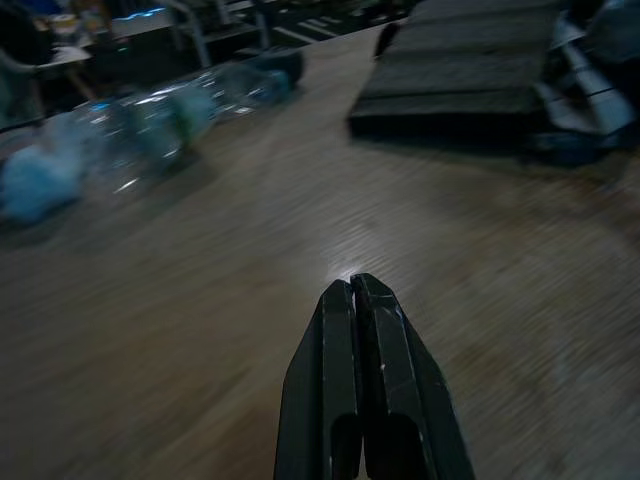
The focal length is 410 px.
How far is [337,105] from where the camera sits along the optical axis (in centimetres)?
38.9

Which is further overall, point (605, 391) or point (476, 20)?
point (476, 20)

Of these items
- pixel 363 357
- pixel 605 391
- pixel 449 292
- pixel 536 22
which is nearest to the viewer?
pixel 363 357

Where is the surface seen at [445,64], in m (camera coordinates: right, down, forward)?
(0.096, -0.140, 0.332)

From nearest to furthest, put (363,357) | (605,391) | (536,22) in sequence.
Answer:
(363,357) → (605,391) → (536,22)

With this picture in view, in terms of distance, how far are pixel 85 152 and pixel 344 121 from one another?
208mm

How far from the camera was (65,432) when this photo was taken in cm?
16.0

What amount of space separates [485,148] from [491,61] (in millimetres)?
74

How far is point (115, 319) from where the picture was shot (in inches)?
8.08

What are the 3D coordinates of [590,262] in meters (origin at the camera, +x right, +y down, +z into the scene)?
(0.129, 0.012, 0.200)

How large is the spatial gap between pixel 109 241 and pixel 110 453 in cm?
14.2

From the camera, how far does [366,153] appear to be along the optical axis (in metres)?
0.312

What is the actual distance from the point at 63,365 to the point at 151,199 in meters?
0.134

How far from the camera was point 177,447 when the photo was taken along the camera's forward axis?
0.152 metres

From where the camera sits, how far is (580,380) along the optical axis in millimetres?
156

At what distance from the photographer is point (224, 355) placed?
18.2 centimetres

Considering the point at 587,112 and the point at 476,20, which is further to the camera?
the point at 476,20

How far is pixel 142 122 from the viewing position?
300mm

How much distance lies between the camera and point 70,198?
0.979 ft

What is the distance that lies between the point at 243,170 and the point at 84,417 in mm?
193

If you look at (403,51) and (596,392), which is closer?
(596,392)

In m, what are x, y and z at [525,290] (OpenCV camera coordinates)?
(0.093, 0.024, 0.191)
